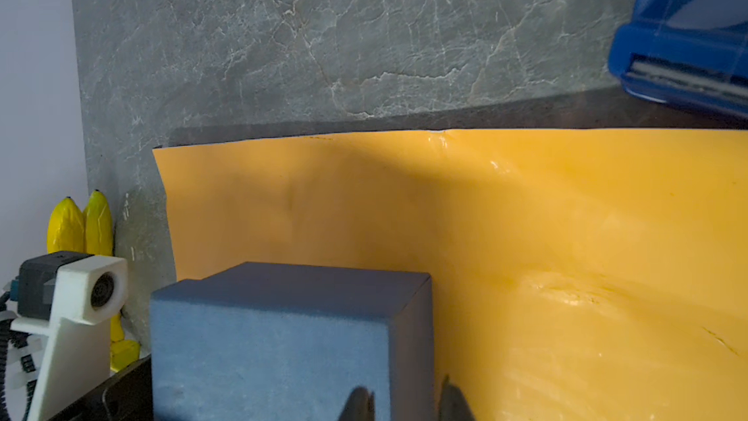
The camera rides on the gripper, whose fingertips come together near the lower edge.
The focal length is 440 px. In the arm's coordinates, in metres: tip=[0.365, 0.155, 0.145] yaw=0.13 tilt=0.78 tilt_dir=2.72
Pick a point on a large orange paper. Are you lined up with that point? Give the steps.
Large orange paper: at (733, 317)
Where the gripper would land if lowered straight down: (593, 260)
Offset right in the image ~ 0.050 m
Offset up in the image ~ -0.011 m
Image right, in the arm's axes = (cos(yaw), sin(yaw)) = (cos(0.13), sin(0.13)) = (0.992, 0.130)
Image up, in the arm's axes = (-sin(yaw), cos(yaw)) = (-0.130, 0.992)
Move = offset right * image right + offset up * image up = 0.050 * (0.992, 0.130) + (-0.011) * (-0.130, 0.992) = (0.051, -0.004) m
Goal = tip + move = (0.365, 0.155) + (0.051, -0.004) = (0.416, 0.151) m
Distance to move = sqrt(0.051**2 + (-0.004)**2) = 0.051 m
Lined up (within 0.02 m)? 0.051 >= 0.02, so no
